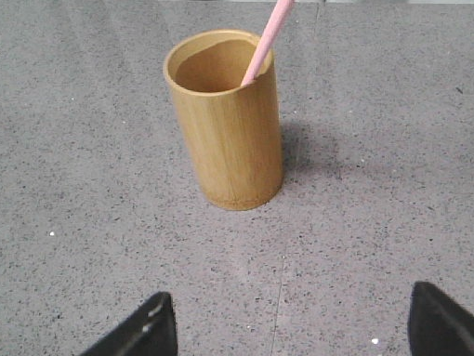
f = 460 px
The arm's lateral step to align the jaws with the bamboo cylinder near 229,121 is 4.7 cm left.
The TCP, moving up or down in the tool frame to center on the bamboo cylinder near 229,121, needs to go 0.7 cm up.
The forward distance from the fingertips along the approach axis to the bamboo cylinder near 229,121 is 22.3 cm.
